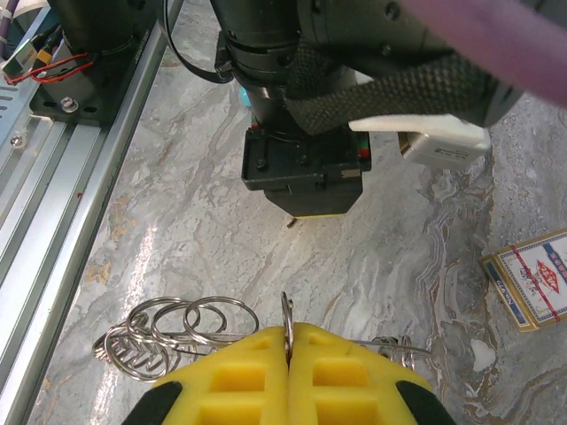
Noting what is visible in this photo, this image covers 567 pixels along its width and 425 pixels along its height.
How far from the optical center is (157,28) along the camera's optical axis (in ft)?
1.175

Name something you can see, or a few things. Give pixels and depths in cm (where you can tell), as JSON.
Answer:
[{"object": "small red-white-blue card box", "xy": [532, 279], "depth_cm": 25.2}, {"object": "silvery wire keyring", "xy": [135, 352]}]

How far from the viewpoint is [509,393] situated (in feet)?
0.770

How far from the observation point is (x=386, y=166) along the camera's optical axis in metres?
0.307

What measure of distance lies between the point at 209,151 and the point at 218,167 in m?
0.018

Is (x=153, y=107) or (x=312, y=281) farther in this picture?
(x=153, y=107)

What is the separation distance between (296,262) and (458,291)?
0.126m

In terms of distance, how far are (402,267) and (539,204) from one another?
0.147 m

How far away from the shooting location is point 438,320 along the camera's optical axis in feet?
0.829

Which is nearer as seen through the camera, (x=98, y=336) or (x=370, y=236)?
(x=98, y=336)

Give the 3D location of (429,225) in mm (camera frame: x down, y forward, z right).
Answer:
(10, 286, 120)

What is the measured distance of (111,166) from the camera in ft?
0.940

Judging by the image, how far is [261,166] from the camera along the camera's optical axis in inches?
6.96

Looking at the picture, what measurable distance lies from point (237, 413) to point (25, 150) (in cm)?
31.9

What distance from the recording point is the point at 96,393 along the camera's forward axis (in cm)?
21.5

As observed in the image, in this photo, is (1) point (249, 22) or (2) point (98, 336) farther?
(2) point (98, 336)

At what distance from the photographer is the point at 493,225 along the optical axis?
0.291m

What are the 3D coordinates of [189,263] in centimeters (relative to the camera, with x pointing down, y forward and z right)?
(3.7, 25.5, -7.1)
